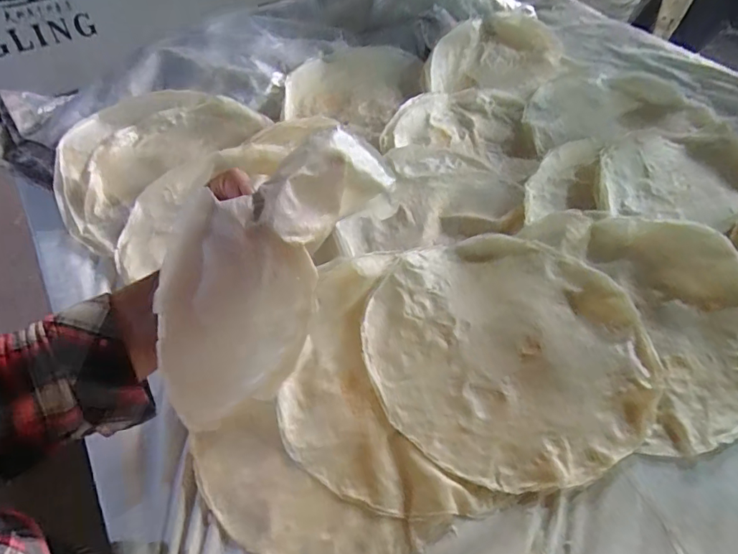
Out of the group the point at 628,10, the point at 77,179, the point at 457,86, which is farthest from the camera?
the point at 628,10

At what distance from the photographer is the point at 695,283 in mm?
632

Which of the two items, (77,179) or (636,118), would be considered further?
(636,118)

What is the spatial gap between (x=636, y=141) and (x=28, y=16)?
194.2cm

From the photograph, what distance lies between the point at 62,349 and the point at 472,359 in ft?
1.414

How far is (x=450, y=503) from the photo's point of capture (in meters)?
0.482

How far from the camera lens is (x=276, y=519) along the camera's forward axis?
0.471m

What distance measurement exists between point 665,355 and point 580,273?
144 millimetres

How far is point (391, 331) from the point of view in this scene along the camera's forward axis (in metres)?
0.597

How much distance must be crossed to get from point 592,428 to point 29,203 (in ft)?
2.714

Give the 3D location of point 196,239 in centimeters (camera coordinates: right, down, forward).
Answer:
(-11.5, -2.5, 31.5)

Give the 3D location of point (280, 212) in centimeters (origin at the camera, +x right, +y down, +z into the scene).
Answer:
(-6.2, -4.5, 32.8)

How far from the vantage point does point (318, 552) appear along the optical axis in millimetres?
459

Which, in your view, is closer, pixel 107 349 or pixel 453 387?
pixel 107 349

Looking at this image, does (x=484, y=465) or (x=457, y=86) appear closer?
(x=484, y=465)

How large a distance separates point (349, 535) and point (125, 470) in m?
0.245

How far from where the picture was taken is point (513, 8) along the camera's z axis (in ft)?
3.380

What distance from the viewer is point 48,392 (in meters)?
0.315

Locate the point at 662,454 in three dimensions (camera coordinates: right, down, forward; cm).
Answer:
(32.1, 19.4, 51.6)

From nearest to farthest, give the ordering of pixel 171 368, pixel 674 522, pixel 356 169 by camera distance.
1. pixel 171 368
2. pixel 356 169
3. pixel 674 522

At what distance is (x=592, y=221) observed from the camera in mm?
709

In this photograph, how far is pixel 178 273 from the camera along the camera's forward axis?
311 mm

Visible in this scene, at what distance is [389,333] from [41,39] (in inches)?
73.21
